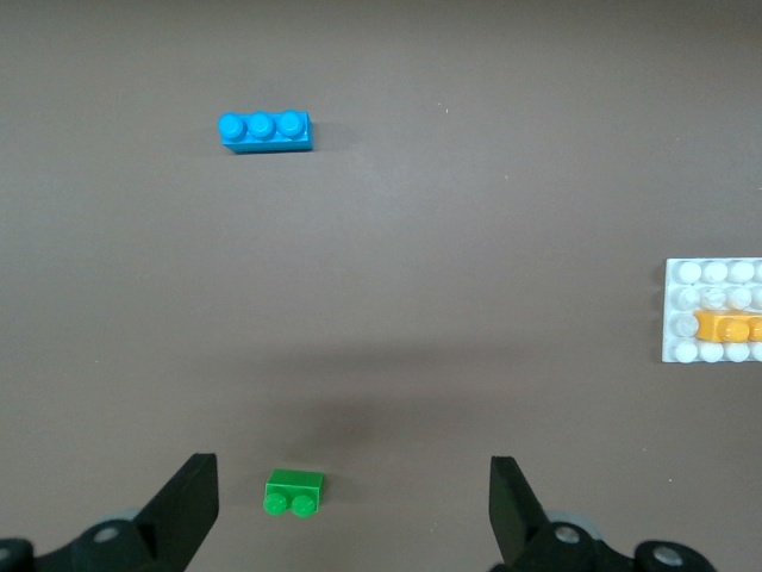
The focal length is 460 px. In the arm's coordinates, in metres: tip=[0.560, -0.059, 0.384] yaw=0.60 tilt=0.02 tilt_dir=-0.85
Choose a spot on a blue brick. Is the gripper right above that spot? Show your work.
Blue brick: pixel (264, 130)
Where the gripper would land: (375, 307)
Error right in the image: about -0.110 m
Error up in the image: about 0.197 m
Image right, in the arm's axes = (cos(yaw), sin(yaw)) = (cos(0.60), sin(0.60)) = (0.825, 0.565)
Image up, in the arm's axes = (-sin(yaw), cos(yaw)) = (-0.565, 0.825)
Move = error right * image right + error up * image up = -0.110 * (0.825, 0.565) + 0.197 * (-0.565, 0.825) = (-0.202, 0.100) m
Target = tip + move = (0.560, -0.059) + (-0.202, 0.100) = (0.358, 0.041) m
Length of the move = sqrt((-0.202)^2 + 0.100^2) = 0.225 m
Lined up (within 0.02 m)? 0.225 >= 0.02, so no
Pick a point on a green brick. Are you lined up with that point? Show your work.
Green brick: pixel (293, 492)
Where the gripper would land: (375, 307)
Error right in the image: about -0.098 m
Error up in the image: about -0.205 m
Image right, in the arm's axes = (cos(yaw), sin(yaw)) = (cos(0.60), sin(0.60)) = (0.825, 0.565)
Image up, in the arm's axes = (-sin(yaw), cos(yaw)) = (-0.565, 0.825)
Move = error right * image right + error up * image up = -0.098 * (0.825, 0.565) + (-0.205) * (-0.565, 0.825) = (0.035, -0.224) m
Target = tip + move = (0.560, -0.059) + (0.035, -0.224) = (0.595, -0.283) m
Length of the move = sqrt(0.035^2 + (-0.224)^2) = 0.227 m
Lined up (within 0.02 m)? 0.227 >= 0.02, so no
